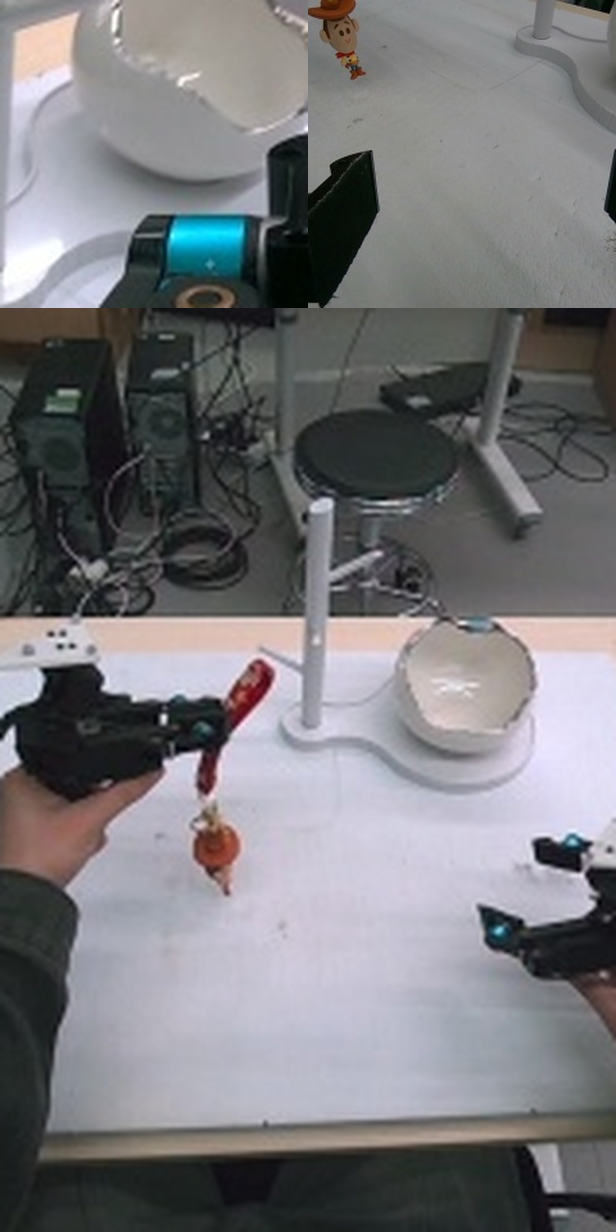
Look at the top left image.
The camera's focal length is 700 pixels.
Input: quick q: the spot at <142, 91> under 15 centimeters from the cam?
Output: no
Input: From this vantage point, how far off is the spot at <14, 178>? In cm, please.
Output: 38.1 centimeters
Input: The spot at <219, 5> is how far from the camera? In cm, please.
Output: 42.0 centimeters
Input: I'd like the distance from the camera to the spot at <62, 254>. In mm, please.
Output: 340 millimeters
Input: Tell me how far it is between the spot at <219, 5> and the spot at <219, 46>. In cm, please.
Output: 2.5 centimeters
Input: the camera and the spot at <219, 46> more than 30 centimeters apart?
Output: yes
